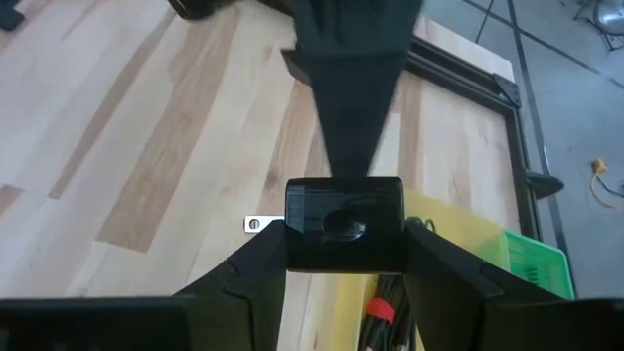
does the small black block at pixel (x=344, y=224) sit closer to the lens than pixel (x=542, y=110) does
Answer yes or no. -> yes
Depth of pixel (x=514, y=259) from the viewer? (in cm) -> Approximately 44.6 cm.
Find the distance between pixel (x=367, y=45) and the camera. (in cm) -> I'd say 9.0 cm.
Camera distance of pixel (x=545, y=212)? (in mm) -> 1988 mm or so.
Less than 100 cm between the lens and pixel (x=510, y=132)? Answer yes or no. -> yes
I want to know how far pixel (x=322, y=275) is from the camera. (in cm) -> The depth is 35.6 cm.
